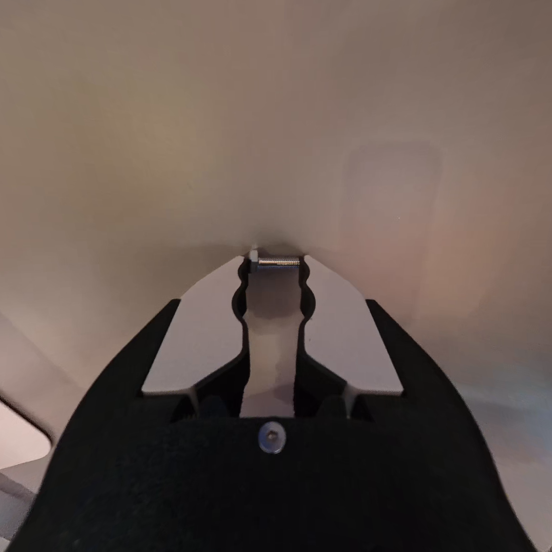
- What is the depth value of the spot at pixel <78, 341> in meters? Tell me briefly.
- Somewhere near 0.169 m.
- How far is the spot at pixel <521, 514> from where the picture was taken in meters? Tell me briefly.
- The camera is 0.309 m from the spot at pixel <521, 514>.
- Compute the depth of the spot at pixel <21, 387> in camera coordinates. Answer in meters. Tell me briefly.
- Maybe 0.188 m.
- What is the depth value of the spot at pixel <214, 410> in meters? Tell me briefly.
- About 0.057 m from the camera.
- Which sits further from the lens, the spot at pixel <105, 400> or the spot at pixel <267, 177>? Tell me briefly.
- The spot at pixel <267, 177> is further away.
- How far is the spot at pixel <105, 400> to the spot at pixel <267, 177> in meters? Tell me briefly.
- My estimate is 0.115 m.
